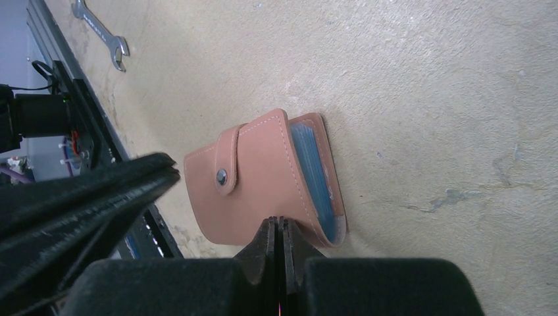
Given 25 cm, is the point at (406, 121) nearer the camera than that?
yes
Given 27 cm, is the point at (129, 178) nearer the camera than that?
yes
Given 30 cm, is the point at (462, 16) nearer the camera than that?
yes
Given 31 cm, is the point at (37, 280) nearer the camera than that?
yes
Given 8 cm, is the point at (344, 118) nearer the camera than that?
no
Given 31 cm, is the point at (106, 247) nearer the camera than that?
yes
